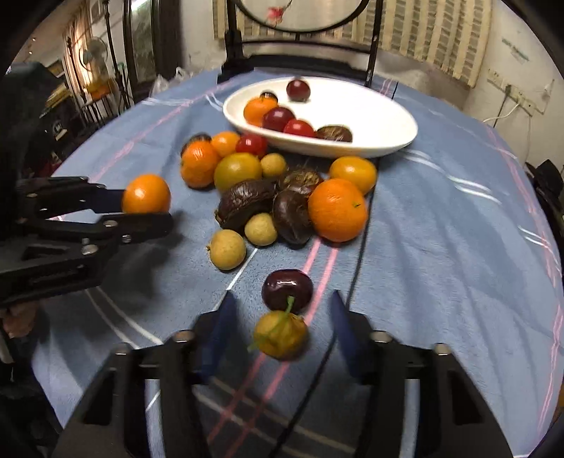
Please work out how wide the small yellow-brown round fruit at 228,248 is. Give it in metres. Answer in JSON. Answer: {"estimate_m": 0.025}
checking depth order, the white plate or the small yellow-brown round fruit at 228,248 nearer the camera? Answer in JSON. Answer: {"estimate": "small yellow-brown round fruit"}
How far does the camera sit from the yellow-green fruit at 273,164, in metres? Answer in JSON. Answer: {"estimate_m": 0.179}
